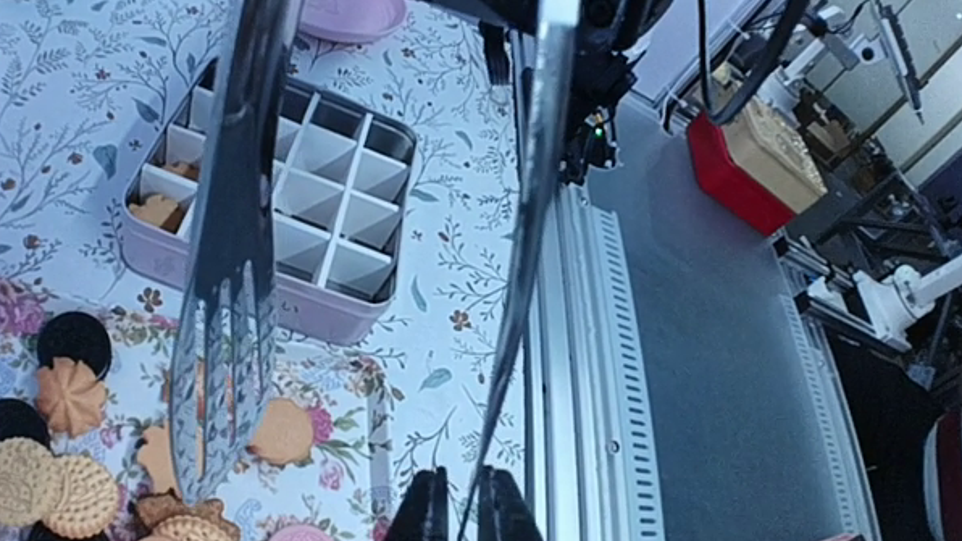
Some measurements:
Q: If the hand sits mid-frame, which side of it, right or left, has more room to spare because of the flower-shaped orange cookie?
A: right
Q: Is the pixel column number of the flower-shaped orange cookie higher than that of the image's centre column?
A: no
